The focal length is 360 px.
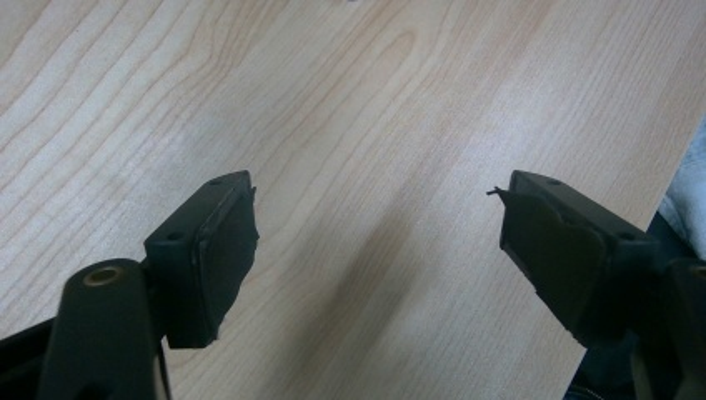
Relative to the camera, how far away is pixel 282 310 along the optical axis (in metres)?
0.132

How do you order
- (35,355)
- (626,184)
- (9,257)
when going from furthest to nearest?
(626,184)
(9,257)
(35,355)

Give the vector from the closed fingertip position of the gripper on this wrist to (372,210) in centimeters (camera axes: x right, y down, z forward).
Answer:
(-0.3, 0.2, 2.8)

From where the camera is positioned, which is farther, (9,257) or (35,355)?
(9,257)

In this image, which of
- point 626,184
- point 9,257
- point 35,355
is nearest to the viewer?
point 35,355

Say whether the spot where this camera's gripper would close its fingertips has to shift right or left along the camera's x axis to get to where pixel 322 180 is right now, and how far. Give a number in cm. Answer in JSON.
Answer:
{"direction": "left", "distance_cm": 2.2}

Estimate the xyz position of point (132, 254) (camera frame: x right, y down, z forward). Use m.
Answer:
(-0.080, 0.019, 0.130)

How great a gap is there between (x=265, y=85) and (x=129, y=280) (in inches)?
3.70

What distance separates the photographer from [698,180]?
0.219 m

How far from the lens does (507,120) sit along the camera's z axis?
14.9 centimetres

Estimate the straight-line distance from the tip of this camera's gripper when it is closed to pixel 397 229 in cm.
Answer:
3.0

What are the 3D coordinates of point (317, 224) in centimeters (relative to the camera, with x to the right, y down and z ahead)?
(-1.4, 0.9, 13.7)

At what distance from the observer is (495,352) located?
138mm

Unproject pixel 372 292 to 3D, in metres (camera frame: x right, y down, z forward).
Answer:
(0.007, 0.035, 0.136)

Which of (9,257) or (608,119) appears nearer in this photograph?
(9,257)

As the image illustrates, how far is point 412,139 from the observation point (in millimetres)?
144

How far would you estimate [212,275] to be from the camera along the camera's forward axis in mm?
78

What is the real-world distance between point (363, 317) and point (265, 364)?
0.128 feet

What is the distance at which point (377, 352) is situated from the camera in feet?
0.438

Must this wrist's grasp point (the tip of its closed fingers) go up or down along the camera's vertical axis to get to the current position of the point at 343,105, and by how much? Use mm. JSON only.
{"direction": "up", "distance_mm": 39}

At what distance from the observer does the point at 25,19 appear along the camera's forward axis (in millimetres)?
135

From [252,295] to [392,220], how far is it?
2.32 inches

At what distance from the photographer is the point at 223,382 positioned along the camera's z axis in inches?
5.03

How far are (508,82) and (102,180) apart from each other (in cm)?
16.4

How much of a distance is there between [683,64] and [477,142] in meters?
0.104

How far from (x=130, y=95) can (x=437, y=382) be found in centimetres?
15.8
